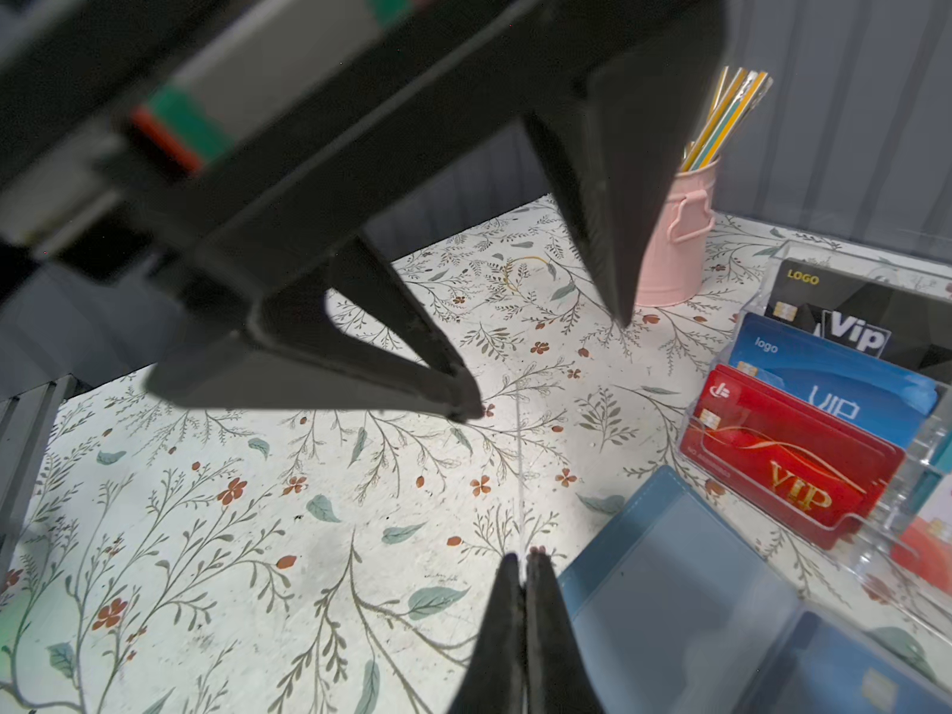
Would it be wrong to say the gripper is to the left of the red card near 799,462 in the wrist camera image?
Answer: No.
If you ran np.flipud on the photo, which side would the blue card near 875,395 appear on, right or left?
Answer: Right.
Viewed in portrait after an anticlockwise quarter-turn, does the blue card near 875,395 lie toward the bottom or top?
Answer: Top.
